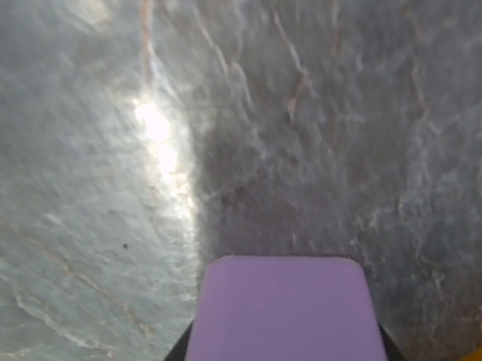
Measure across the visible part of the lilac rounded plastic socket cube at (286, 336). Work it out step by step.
Real span ≈ 4.9 cm
Endpoints: (190, 336), (380, 336)
Span in the image = 380 − 190 = 190 px
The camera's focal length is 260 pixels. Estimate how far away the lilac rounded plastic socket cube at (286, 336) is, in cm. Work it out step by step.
Depth = focal length × real span / span in the image = 260 × 4.9 / 190 = 6.7 cm
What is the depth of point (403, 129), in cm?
5.5
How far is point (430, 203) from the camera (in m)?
0.066
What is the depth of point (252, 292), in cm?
7.1
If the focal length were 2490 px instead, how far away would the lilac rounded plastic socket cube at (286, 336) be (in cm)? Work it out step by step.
Depth = focal length × real span / span in the image = 2490 × 4.9 / 190 = 64.2 cm
